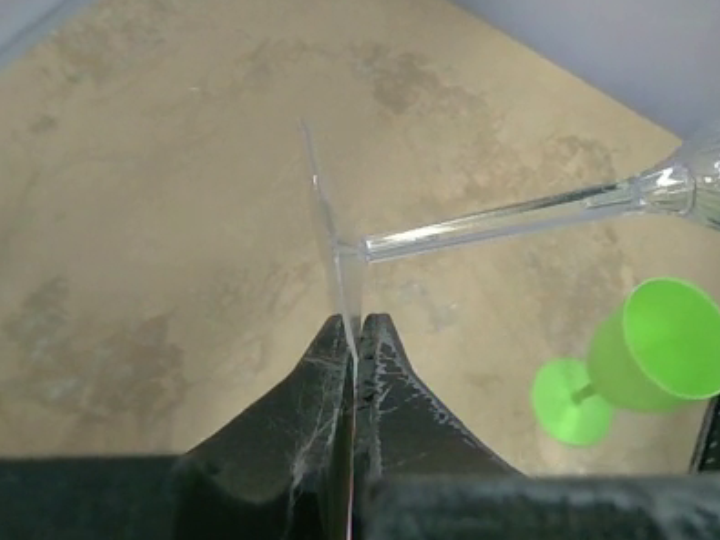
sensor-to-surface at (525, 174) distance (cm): 70.6
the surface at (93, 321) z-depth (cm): 56.4
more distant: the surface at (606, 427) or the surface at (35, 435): surface at (606, 427)
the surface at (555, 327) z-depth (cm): 63.8
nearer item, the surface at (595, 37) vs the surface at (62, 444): surface at (62, 444)
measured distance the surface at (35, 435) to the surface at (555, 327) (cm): 42.6
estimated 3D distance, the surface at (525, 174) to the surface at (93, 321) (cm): 42.2
